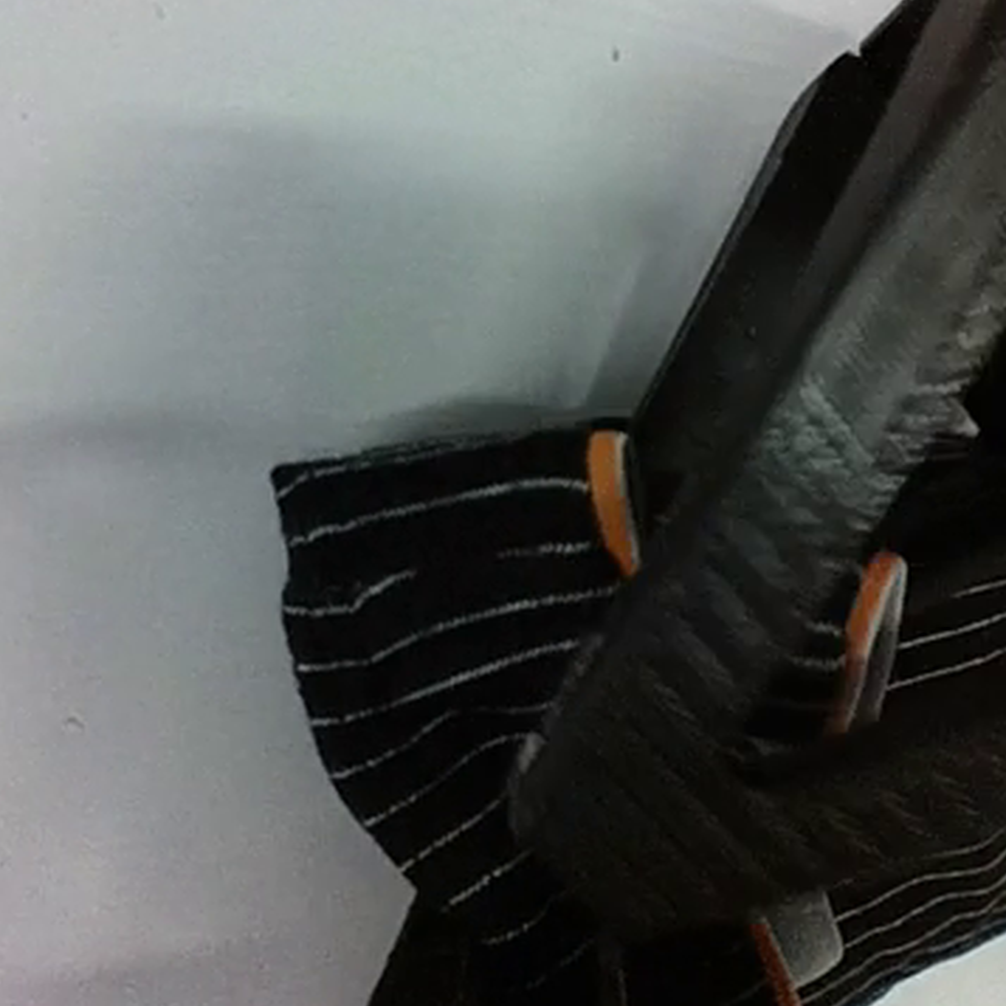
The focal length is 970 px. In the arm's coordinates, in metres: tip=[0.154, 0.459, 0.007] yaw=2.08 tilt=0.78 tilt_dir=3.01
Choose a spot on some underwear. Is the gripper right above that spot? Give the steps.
Underwear: at (426, 610)
Going straight down, the gripper lands at: (476, 843)
Error right in the image: about -0.009 m
Error up in the image: about 0.029 m
Image right, in the arm's axes = (cos(yaw), sin(yaw)) = (cos(2.08), sin(2.08)) = (-0.487, 0.873)
Image up, in the arm's axes = (-sin(yaw), cos(yaw)) = (-0.873, -0.487)
Move = error right * image right + error up * image up = -0.009 * (-0.487, 0.873) + 0.029 * (-0.873, -0.487) = (-0.021, -0.022) m
New position = tip + move = (0.154, 0.459) + (-0.021, -0.022) = (0.133, 0.437) m
Length of the move = sqrt((-0.021)^2 + (-0.022)^2) = 0.030 m
Lined up (within 0.02 m)? 0.030 >= 0.02, so no
